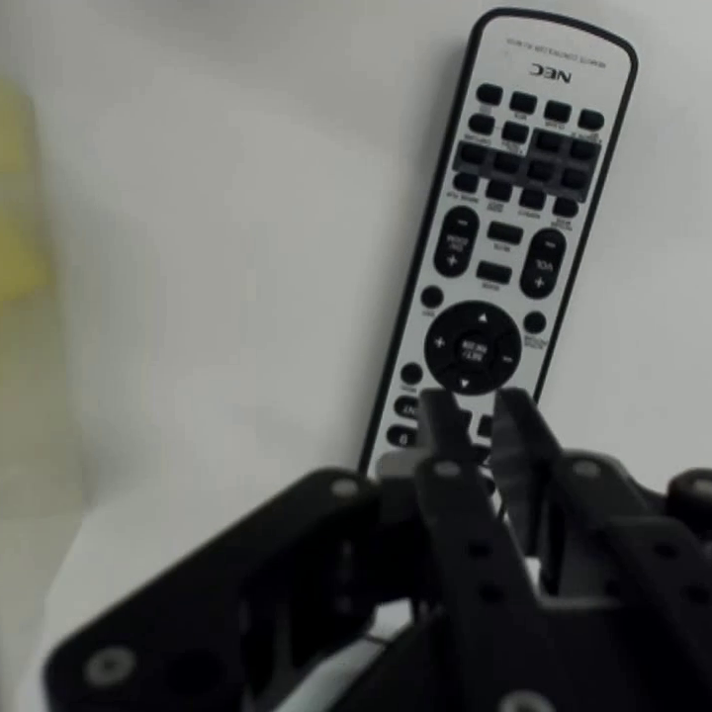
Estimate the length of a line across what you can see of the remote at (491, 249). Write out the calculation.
Actual size ≈ 5.1 cm
Edges: (422, 231), (576, 272)
Apparent size = √((576 - 422)² + (272 - 231)²) = 159 px
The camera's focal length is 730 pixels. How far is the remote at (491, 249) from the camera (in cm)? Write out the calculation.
Distance = focal length × actual size / apparent size = 730 × 5.1 / 159 = 23.4 cm
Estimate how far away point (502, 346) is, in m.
0.233
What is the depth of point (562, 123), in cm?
22.0
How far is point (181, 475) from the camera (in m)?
0.261
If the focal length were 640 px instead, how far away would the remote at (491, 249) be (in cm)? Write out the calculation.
Distance = focal length × actual size / apparent size = 640 × 5.1 / 159 = 20.5 cm
